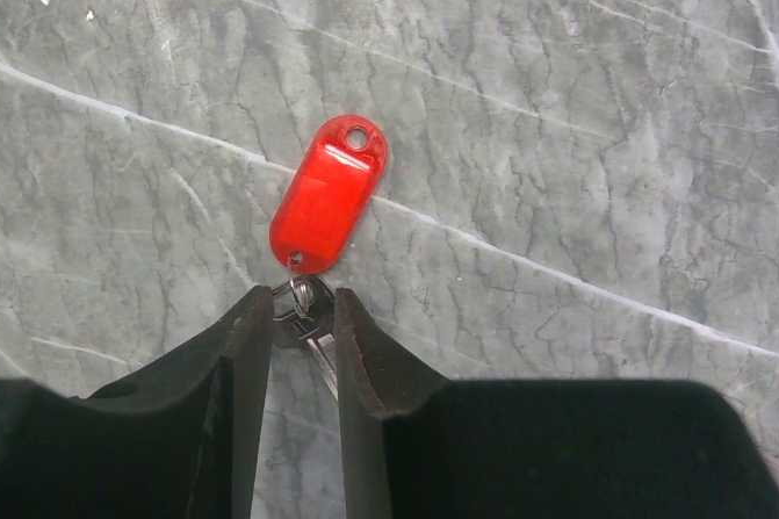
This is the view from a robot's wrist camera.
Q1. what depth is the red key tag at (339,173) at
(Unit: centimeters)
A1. Roughly 14.4 centimeters from the viewpoint.

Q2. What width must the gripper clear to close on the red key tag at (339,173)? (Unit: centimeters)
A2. I'd say 2.1 centimeters.

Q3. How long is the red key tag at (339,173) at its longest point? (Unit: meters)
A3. Around 0.049 meters long.

